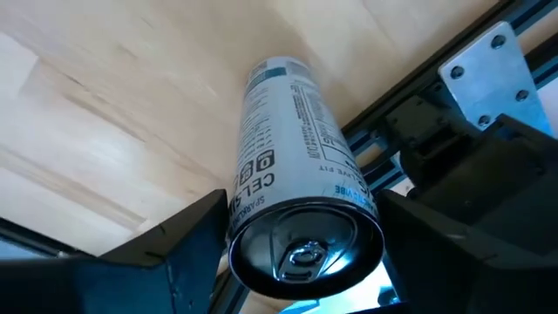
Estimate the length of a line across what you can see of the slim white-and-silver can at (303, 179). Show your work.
Real span ≈ 4.9 cm
Opposite edges: (237, 174), (366, 185)
Span in pixels = √((366 − 237)² + (185 − 174)²) = 129 px
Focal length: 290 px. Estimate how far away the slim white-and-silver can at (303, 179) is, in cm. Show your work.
Depth = focal length × real span ÷ span in pixels = 290 × 4.9 ÷ 129 = 11.0 cm
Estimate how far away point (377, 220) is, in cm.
9.3
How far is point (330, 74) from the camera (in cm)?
22.1
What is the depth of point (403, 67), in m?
0.221
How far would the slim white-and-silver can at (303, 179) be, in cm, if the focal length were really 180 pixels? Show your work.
Depth = focal length × real span ÷ span in pixels = 180 × 4.9 ÷ 129 = 6.8 cm
